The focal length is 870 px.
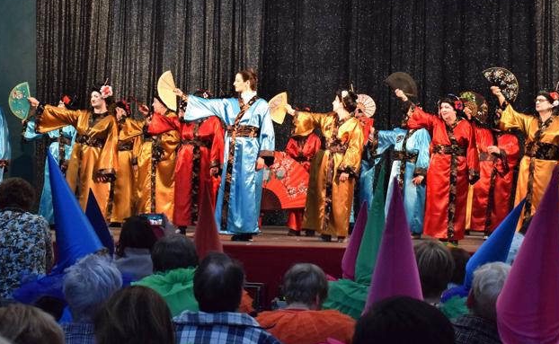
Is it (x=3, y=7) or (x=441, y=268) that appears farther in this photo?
(x=3, y=7)

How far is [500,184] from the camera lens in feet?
37.2

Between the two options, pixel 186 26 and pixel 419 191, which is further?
pixel 186 26

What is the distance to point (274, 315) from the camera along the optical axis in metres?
3.25

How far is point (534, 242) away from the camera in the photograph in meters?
2.03

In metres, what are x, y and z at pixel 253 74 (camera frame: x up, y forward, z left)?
(1.03, 9.17, 0.27)

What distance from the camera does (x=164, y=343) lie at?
216cm

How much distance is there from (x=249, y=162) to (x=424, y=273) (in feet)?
19.5

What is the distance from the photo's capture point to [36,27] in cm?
1229

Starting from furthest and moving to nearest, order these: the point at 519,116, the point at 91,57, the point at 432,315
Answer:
the point at 91,57
the point at 519,116
the point at 432,315

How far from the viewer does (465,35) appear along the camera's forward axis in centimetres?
1183

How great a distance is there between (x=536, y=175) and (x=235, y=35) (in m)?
4.72

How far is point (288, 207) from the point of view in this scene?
1154 cm

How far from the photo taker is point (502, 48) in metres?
11.7

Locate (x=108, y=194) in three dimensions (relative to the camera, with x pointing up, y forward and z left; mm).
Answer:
(-275, 10629, 2096)

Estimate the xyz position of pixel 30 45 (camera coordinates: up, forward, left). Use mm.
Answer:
(1817, 12431, 3576)

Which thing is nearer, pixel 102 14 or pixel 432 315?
pixel 432 315

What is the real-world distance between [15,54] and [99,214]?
8729 mm

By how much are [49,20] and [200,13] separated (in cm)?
212

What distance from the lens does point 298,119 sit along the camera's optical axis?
10.6 meters

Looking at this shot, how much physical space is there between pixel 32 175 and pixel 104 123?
9.43 ft

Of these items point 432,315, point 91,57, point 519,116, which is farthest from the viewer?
point 91,57

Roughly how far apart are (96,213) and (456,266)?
1.81 metres
